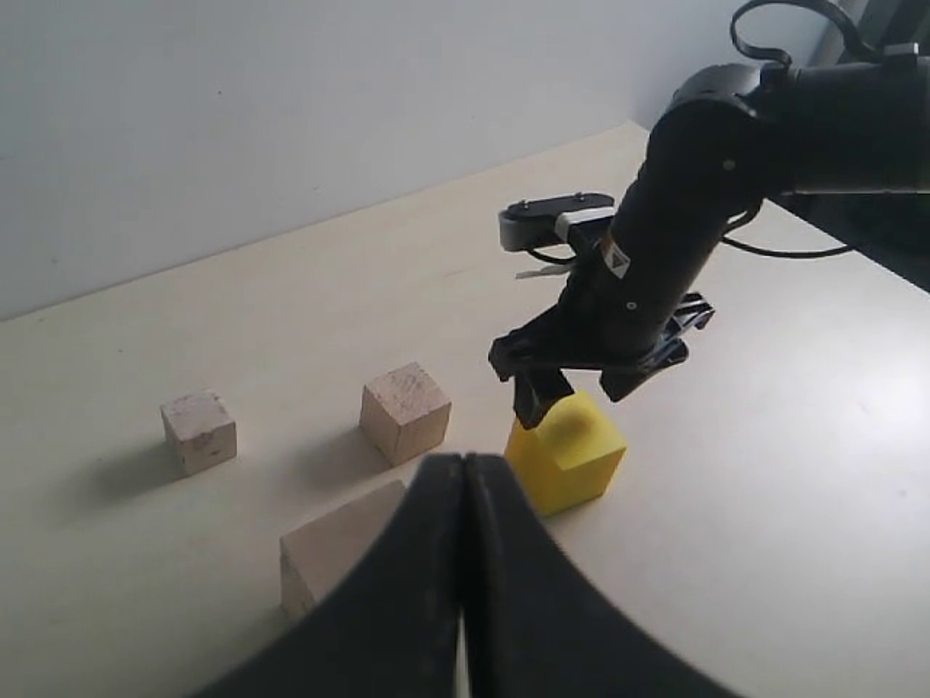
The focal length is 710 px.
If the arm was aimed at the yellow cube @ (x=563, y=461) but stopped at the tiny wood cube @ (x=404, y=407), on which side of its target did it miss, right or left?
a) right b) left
b)

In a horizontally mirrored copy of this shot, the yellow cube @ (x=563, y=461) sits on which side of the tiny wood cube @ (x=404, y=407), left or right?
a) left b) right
a)

